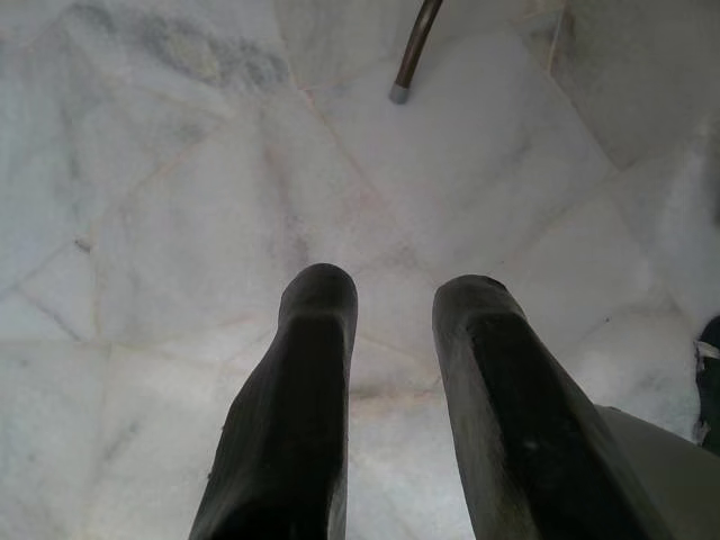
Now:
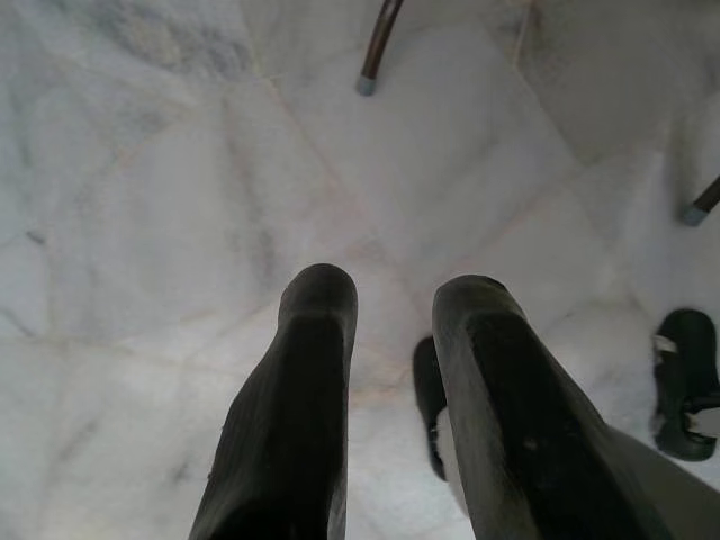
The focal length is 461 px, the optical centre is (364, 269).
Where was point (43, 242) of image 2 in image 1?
[89, 250]
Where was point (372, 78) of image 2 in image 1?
[406, 86]
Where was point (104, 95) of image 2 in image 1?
[147, 108]
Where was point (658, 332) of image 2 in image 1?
[700, 338]
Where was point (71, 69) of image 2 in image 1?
[117, 85]
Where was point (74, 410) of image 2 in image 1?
[117, 411]
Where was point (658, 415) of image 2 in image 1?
[702, 423]
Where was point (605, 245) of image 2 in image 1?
[643, 250]
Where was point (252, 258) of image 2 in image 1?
[288, 264]
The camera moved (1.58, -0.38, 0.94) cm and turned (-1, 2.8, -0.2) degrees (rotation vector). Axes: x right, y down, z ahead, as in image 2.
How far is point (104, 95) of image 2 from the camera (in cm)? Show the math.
In image 1: (147, 108)
Lens distortion: small
Corrected for the turn = (147, 108) rotated by (1, -2.8, 0.2) degrees = (118, 94)
Disparity in x = 118 - 104 = 14 px
Pixels from centre = 118 - 364 = -246 px
Depth = (focal length * move right - pixels from centre * move ahead) / disparity = (461 * 1.58 - (-246) * 0.94) / 14 = (728.38 - (-231.24)) / 14 = 959.62 / 14 = 68.5 cm
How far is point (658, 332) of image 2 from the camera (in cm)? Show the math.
In image 1: (700, 338)
Lens distortion: small
Corrected for the turn = (700, 338) rotated by (1, -2.8, 0.2) degrees = (666, 329)
Disparity in x = 666 - 658 = 8 px, too small to triangulate
Estimated depth ≈ 61.3 cm
